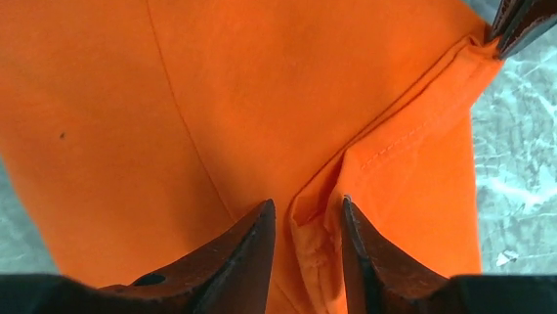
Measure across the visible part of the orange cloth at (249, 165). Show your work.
True size ≈ 20.6 cm
Edges: (6, 165), (472, 165)
Apparent size = 472 - 6 = 466 px
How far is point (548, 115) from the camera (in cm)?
22.8
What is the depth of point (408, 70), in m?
0.176
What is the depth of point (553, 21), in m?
0.154
